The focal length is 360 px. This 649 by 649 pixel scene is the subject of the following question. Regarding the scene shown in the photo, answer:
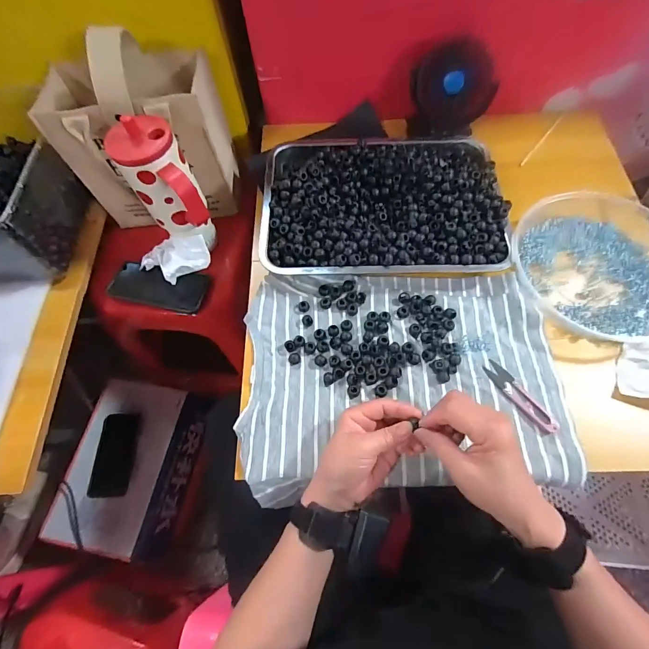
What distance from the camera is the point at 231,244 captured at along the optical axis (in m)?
0.69

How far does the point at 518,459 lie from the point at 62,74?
2.569ft

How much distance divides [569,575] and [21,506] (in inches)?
41.21

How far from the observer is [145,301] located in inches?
24.39

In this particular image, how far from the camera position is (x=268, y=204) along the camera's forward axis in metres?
0.53

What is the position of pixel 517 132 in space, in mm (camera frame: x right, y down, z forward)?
(331, -330, 620)

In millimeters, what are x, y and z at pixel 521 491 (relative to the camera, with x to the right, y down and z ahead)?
(167, 141, 305)

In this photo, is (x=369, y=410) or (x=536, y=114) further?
(x=536, y=114)

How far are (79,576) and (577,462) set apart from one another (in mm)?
847

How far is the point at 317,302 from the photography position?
0.50m

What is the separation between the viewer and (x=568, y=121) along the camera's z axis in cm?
61.8

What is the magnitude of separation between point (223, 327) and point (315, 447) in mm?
342

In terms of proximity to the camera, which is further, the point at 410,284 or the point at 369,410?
the point at 410,284

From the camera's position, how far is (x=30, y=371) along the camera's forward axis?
1.771 feet

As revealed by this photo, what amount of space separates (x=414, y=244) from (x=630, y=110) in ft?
1.75

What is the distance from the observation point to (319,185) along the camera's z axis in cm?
51.0

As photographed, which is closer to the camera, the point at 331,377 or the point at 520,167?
the point at 331,377

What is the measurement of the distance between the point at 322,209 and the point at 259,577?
1.439ft

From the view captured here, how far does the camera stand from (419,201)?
51.1 centimetres

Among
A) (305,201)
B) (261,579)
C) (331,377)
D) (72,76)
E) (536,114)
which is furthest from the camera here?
(536,114)

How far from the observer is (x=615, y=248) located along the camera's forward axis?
19.87 inches

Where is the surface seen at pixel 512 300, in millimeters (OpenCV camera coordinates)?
(250, -32, 481)

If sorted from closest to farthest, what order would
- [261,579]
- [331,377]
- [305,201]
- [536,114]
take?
[261,579], [331,377], [305,201], [536,114]
